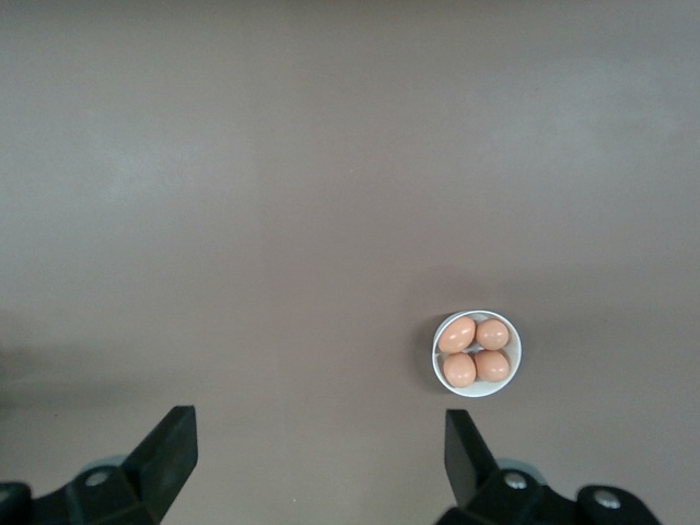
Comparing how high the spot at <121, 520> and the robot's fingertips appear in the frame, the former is lower.
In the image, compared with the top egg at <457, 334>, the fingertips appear lower.
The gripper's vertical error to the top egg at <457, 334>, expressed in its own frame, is 7.6 cm down.
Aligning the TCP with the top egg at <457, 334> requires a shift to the right.
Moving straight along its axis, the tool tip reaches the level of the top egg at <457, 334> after 38.0 cm.
